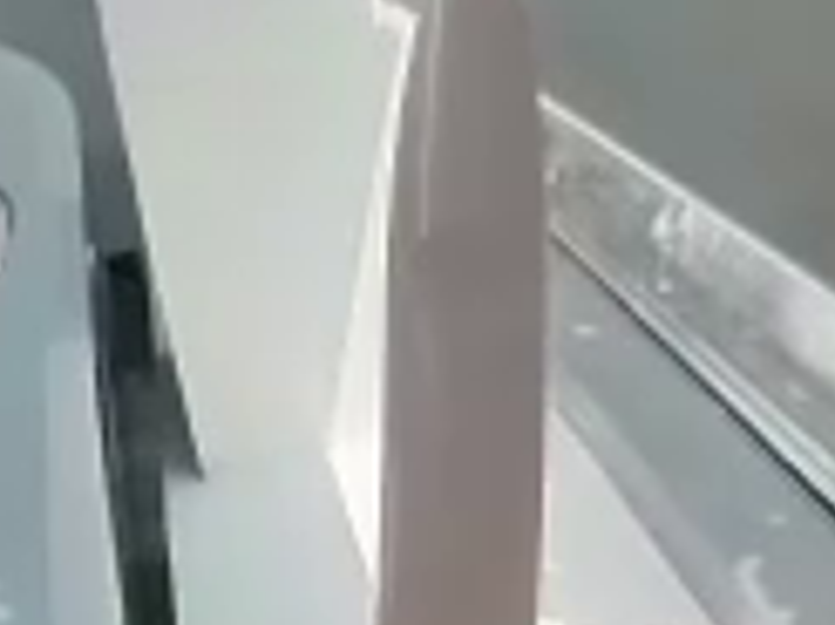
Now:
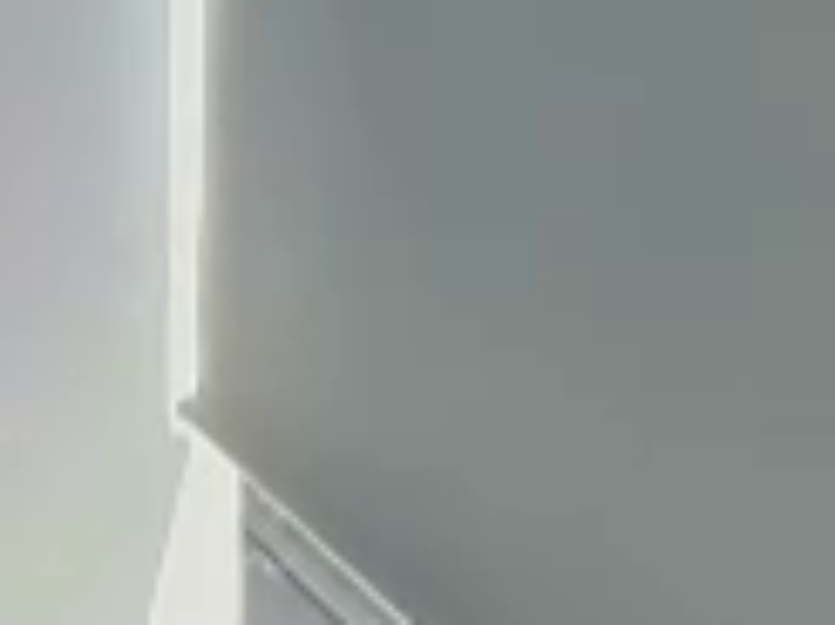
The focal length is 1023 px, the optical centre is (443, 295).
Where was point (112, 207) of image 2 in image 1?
out of view
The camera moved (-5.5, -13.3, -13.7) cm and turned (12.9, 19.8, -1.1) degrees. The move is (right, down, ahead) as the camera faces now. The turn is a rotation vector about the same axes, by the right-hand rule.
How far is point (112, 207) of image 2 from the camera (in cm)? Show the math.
In image 1: out of view, so can't triangulate
Depth ≈ 64.9 cm
